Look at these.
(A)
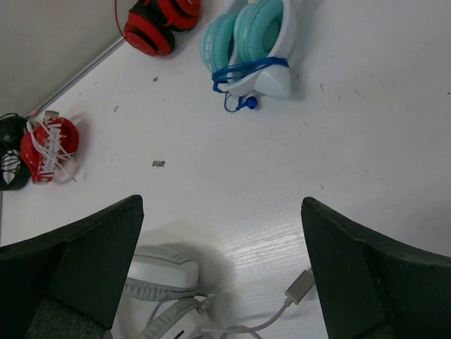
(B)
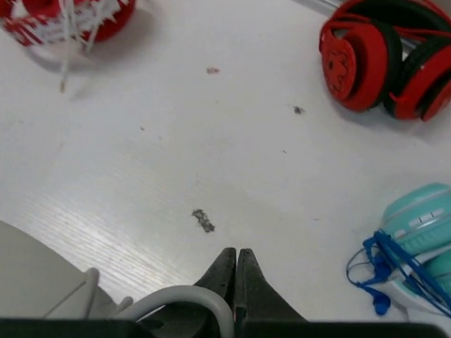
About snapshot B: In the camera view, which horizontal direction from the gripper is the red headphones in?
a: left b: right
a
